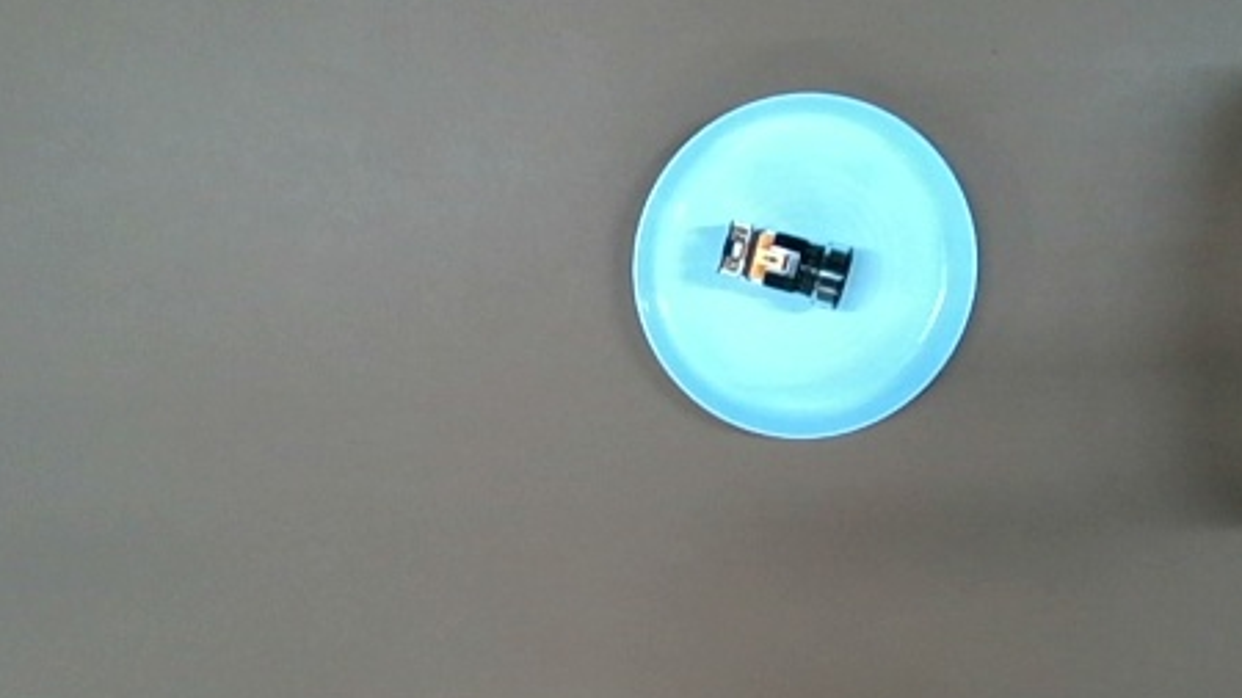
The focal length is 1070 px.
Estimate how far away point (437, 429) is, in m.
0.625
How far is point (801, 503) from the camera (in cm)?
62.5
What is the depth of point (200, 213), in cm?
60.8
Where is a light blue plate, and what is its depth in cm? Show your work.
Position in the image: (812, 166)
Opposite edges: (633, 266), (975, 266)
Apparent size = 975 - 633 = 342 px
Physical size ~ 18.7 cm
Distance = focal length * physical size / apparent size = 1070 * 18.7 / 342 = 58.5 cm
